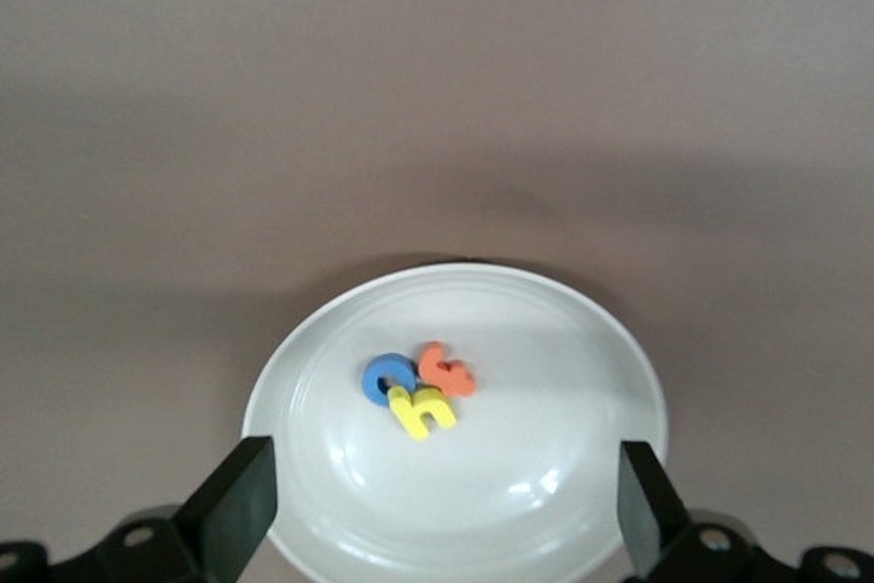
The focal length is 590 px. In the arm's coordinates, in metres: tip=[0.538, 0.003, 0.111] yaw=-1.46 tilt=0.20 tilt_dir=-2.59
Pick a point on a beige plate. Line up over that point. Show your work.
Beige plate: at (596, 483)
Where the gripper would land: (443, 299)
Gap right in the picture ~ 0.077 m
Gap up in the picture ~ -0.107 m
Picture right, in the arm's axes = (cos(yaw), sin(yaw)) = (cos(-1.46), sin(-1.46)) = (0.111, -0.994)
Picture up, in the arm's axes = (-sin(yaw), cos(yaw)) = (0.994, 0.111)
Move = gap right * picture right + gap up * picture up = 0.077 * (0.111, -0.994) + (-0.107) * (0.994, 0.111) = (-0.098, -0.088) m
Target = tip + move = (0.538, 0.003) + (-0.098, -0.088) = (0.440, -0.085) m
Length of the move = sqrt((-0.098)**2 + (-0.088)**2) = 0.132 m
Lined up before the move (within 0.02 m)? 0.132 >= 0.02, so no
